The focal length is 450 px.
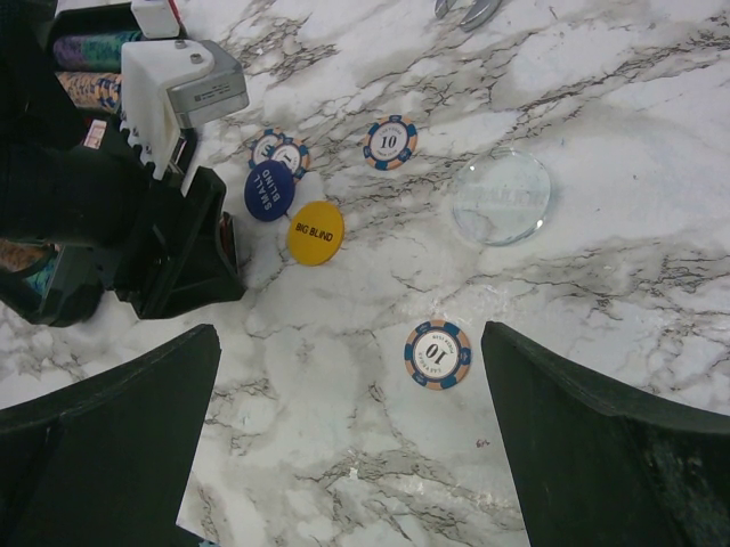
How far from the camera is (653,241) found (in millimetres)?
220

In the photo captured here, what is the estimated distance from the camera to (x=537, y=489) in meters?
0.10

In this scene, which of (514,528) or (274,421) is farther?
(274,421)

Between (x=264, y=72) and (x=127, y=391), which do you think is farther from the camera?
(x=264, y=72)

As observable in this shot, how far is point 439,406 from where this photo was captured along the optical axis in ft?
0.83

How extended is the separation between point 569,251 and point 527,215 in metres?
0.03

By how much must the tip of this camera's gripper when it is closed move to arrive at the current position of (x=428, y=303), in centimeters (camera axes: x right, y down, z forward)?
(4.2, -0.3, 12.2)

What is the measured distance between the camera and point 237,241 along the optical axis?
36.3 cm

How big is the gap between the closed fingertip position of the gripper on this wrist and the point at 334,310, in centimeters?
15.5

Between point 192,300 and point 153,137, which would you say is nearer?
point 153,137

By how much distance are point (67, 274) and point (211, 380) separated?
0.34m

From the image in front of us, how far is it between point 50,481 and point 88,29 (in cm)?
57.6

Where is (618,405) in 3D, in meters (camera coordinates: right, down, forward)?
(0.044, 0.023, 0.079)

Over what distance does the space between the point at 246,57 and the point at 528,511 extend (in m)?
0.42

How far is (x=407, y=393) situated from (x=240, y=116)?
0.28 m

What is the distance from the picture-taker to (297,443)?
0.29 m

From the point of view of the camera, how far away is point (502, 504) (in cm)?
22.8

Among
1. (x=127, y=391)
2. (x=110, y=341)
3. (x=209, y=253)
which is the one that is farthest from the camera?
(x=110, y=341)

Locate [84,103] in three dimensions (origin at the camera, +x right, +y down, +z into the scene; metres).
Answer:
(-0.296, -0.181, 0.463)

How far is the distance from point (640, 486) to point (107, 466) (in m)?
0.09

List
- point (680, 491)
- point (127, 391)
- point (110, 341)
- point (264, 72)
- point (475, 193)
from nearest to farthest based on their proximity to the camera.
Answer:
point (680, 491)
point (127, 391)
point (475, 193)
point (264, 72)
point (110, 341)

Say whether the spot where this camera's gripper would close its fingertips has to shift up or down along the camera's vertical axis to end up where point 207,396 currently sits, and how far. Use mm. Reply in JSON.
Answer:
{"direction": "down", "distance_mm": 18}

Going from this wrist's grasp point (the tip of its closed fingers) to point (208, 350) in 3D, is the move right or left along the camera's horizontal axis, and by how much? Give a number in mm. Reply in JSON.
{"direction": "left", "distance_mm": 44}

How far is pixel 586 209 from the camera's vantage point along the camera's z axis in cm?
23.8

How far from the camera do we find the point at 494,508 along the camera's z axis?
229 mm

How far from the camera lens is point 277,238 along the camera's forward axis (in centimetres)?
34.2

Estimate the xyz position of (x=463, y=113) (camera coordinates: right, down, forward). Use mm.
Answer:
(61, -104, 286)
